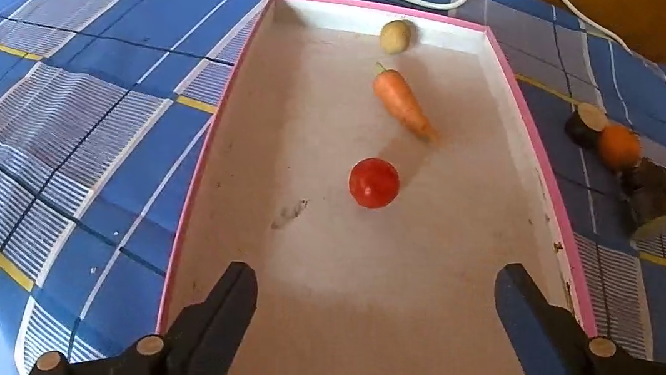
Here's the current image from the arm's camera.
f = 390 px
Operator: After turning the picture upside down, would the red tomato near (372,176) end up nearer the bottom edge than the orange carrot?
a. no
b. yes
Robot: a
Operator: Sweeping a ruler's edge top-to-bottom across the picture, which object does it meet first, the red tomato near (372,176) or the orange carrot?
a. the red tomato
b. the orange carrot
Robot: b
